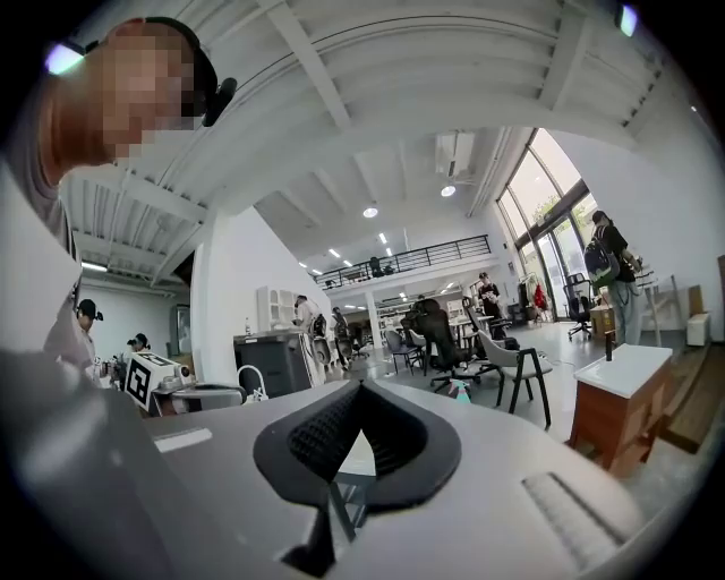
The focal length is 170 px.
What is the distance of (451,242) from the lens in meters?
6.295

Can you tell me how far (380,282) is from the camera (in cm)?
691.3

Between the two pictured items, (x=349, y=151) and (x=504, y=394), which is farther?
(x=504, y=394)

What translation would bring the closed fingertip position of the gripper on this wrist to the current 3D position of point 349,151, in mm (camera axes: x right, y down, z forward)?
(-107, -1223, 1046)

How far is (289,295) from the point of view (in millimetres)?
3333

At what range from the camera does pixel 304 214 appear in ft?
21.625

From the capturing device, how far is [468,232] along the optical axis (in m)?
6.268

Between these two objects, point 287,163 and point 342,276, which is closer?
point 287,163

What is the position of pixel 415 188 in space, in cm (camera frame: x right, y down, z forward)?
(206.4, -422.4, 603.1)

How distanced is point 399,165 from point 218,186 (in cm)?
571.3

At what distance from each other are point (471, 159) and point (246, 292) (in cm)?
712.5

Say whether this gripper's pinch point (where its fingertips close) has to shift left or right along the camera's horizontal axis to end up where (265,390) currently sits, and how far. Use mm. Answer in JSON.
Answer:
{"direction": "left", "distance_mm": 868}

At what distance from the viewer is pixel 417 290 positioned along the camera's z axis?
300.08 inches

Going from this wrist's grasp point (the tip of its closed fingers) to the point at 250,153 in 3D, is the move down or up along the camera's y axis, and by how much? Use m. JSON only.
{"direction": "up", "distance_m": 1.332}

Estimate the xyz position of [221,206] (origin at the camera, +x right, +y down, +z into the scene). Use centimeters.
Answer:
(-151.0, -93.3, 138.8)

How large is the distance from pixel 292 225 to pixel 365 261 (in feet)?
12.191

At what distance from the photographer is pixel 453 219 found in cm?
648.4

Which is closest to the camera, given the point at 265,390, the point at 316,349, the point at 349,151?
the point at 349,151

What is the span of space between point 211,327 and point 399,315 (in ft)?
21.960

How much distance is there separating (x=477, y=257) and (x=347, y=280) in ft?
18.076

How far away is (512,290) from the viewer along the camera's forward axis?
4.854 m

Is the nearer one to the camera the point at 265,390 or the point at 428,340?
the point at 265,390

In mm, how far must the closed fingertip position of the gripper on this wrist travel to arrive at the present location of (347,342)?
4613

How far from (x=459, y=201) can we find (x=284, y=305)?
7.825 meters

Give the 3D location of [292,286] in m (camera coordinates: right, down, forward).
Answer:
(-1.639, -0.192, 3.794)

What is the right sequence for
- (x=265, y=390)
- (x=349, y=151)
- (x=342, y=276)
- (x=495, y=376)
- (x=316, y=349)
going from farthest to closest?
(x=342, y=276), (x=316, y=349), (x=495, y=376), (x=265, y=390), (x=349, y=151)

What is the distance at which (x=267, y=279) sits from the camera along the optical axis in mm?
3049
